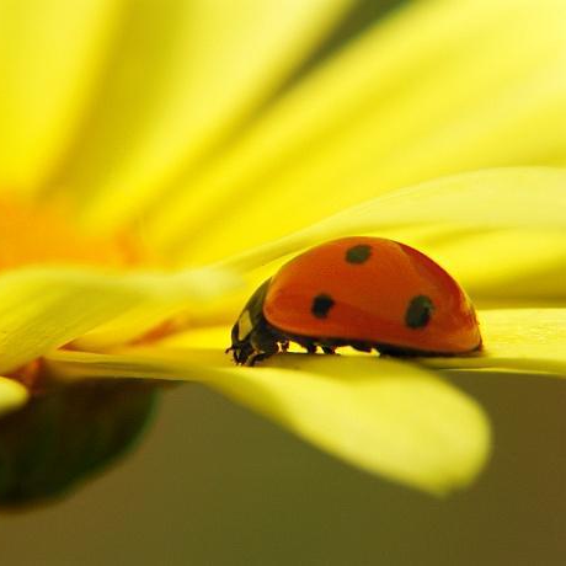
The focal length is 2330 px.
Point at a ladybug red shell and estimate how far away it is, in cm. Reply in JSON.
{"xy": [357, 305], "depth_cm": 6.9}
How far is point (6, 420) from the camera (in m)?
0.070
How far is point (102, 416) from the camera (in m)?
0.073
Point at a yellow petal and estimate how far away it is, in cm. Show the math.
Pixel: (331, 407)
Edges: (54, 352), (486, 444)
Span in pixels = √((486 - 54)² + (444 - 352)²) = 442 px
True span ≈ 1.1 cm
Distance = focal length · true span / span in pixels = 2330 · 1.1 / 442 = 5.8 cm
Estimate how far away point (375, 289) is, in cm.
6.9
